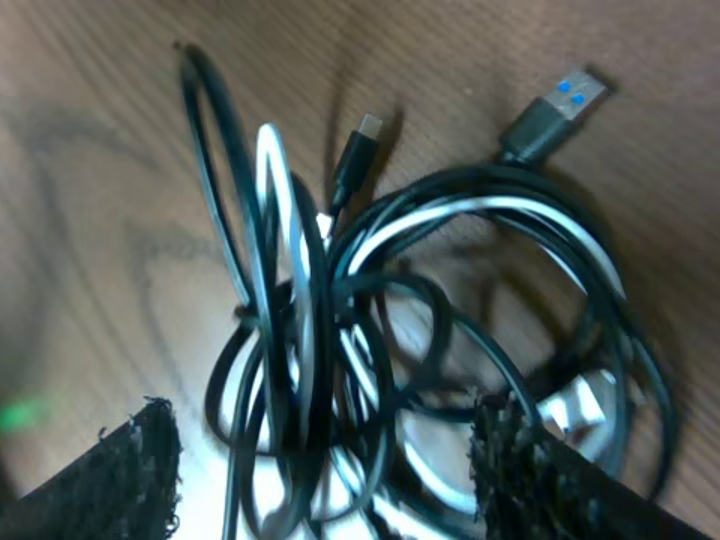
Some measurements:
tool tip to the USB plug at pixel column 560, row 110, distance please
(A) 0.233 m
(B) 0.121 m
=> (B) 0.121 m
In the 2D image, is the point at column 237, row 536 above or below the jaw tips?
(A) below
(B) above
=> (A) below
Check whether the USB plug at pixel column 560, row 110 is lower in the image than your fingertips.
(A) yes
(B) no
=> (B) no
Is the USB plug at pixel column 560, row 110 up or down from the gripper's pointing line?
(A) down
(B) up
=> (B) up
